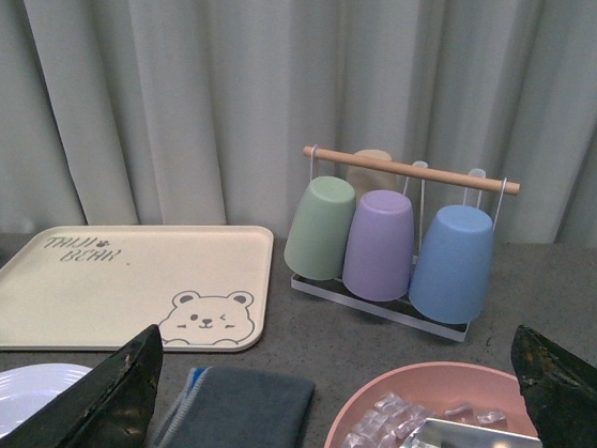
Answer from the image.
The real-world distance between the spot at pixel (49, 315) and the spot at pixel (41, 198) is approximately 23.4 cm.
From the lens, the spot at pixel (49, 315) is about 52.9 cm away.
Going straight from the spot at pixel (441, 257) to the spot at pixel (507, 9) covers 33.3 cm.
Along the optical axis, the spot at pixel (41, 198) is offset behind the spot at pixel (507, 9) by 15.0 cm.
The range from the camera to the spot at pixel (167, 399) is 41.3 cm.
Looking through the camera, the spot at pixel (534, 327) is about 50.4 cm away.
